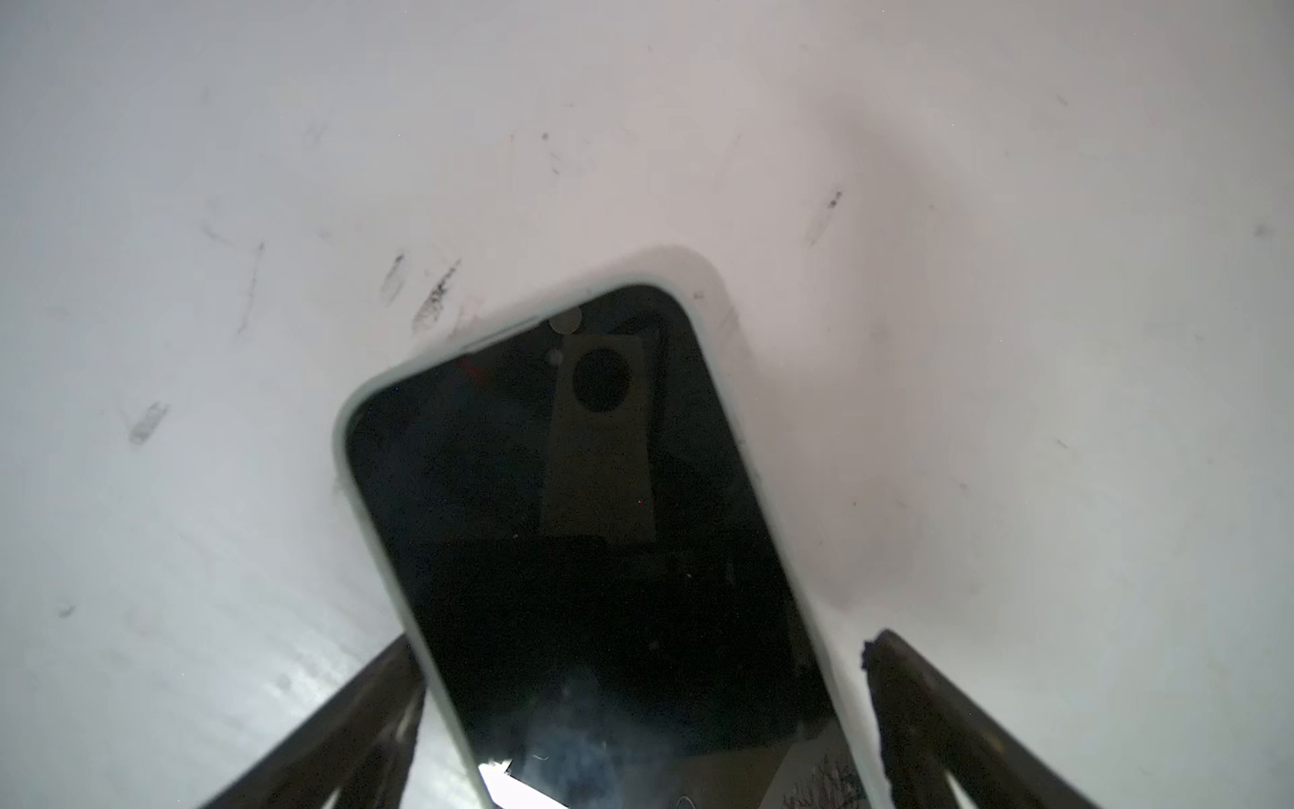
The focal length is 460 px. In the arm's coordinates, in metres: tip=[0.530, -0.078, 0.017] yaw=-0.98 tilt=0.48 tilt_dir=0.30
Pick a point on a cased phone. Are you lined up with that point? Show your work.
Cased phone: pixel (596, 525)
Going straight down, the gripper lands at: (644, 652)
Error right in the picture ≈ -0.009 m
Error up in the picture ≈ 0.026 m
Picture right, in the arm's axes = (cos(yaw), sin(yaw)) = (cos(-0.98), sin(-0.98)) = (0.557, -0.830)
Picture up, in the arm's axes = (-sin(yaw), cos(yaw)) = (0.830, 0.557)
Move = error right * picture right + error up * picture up = -0.009 * (0.557, -0.830) + 0.026 * (0.830, 0.557) = (0.017, 0.022) m
New position = tip + move = (0.530, -0.078) + (0.017, 0.022) = (0.547, -0.056) m
Length of the move = sqrt(0.017^2 + 0.022^2) = 0.028 m
Lined up (within 0.02 m)? 0.028 >= 0.02, so no
